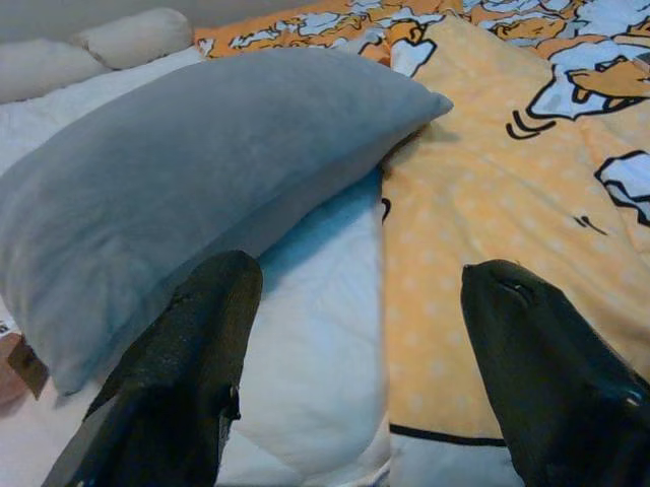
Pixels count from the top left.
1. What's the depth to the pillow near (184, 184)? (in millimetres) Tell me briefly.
Maybe 282 mm.
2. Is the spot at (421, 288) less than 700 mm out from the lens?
Yes
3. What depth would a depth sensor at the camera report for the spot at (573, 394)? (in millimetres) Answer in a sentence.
The depth is 61 mm.
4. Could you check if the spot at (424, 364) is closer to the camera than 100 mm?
No
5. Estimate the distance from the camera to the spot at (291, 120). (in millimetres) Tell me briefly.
Maybe 330 mm.
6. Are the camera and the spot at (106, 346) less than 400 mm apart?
Yes
